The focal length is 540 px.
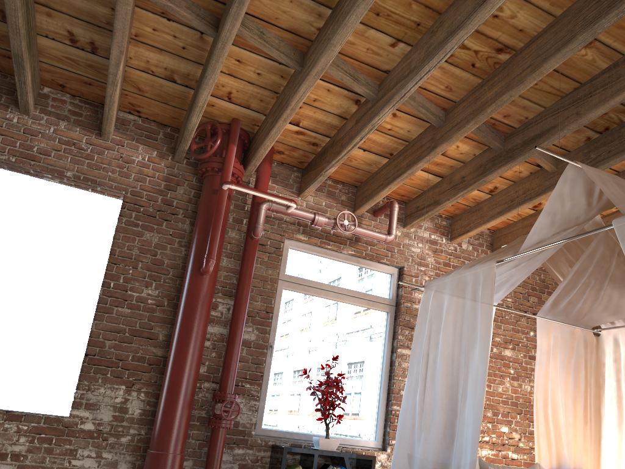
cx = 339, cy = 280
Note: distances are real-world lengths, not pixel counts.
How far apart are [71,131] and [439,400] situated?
3.54 m

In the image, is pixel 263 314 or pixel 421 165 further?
pixel 263 314

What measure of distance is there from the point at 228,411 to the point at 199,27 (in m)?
2.65

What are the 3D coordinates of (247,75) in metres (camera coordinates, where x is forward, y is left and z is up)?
(3.94, 0.68, 1.50)

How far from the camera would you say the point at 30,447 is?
149 inches

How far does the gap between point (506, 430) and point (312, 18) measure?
4367mm

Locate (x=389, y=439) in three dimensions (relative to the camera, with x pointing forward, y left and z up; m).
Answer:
(5.02, -0.47, -1.48)

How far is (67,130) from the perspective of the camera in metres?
4.32

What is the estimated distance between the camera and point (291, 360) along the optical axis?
15.9 feet

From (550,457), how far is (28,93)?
479 cm

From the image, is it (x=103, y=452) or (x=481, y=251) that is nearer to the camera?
(x=103, y=452)

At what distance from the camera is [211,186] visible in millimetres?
4443

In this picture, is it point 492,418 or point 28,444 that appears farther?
point 492,418

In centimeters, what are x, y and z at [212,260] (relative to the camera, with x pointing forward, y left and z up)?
(413, 98, 16)

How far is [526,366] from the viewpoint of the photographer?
5.92 meters

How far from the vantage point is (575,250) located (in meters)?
4.17

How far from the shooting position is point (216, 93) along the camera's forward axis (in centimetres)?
417

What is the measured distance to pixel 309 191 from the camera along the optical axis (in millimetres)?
4971

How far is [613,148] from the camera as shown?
408 centimetres

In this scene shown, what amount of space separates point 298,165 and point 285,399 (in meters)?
2.17

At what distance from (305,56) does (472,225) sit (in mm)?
2612

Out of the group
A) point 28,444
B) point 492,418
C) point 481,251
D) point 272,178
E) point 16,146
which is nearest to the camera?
point 28,444

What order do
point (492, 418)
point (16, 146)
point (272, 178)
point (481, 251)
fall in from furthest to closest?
point (481, 251) → point (492, 418) → point (272, 178) → point (16, 146)
